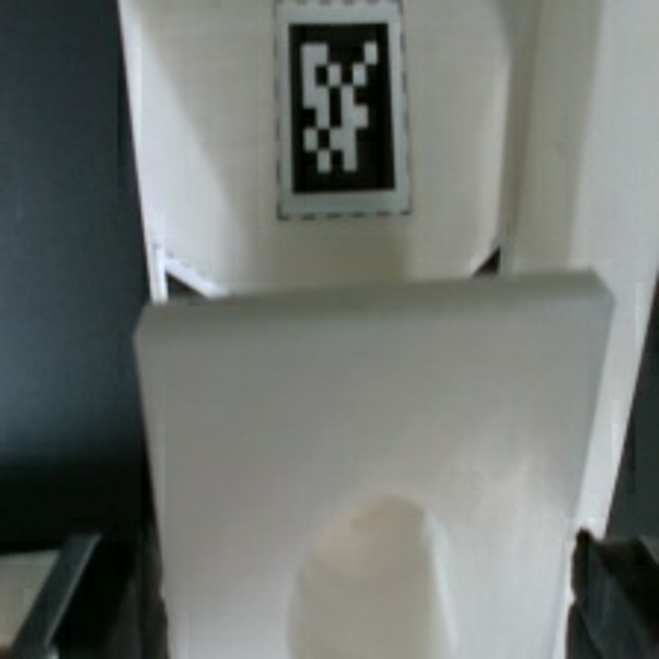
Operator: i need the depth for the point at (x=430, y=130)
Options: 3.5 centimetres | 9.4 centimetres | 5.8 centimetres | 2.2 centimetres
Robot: 9.4 centimetres
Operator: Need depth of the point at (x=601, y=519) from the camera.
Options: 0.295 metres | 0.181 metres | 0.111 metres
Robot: 0.111 metres
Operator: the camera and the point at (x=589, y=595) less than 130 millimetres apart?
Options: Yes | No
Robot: Yes
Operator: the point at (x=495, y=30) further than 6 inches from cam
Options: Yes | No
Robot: No
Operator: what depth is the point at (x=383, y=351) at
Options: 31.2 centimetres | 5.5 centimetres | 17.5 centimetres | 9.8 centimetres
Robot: 5.5 centimetres
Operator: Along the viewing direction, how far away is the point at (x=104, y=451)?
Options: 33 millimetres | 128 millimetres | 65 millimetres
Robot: 128 millimetres
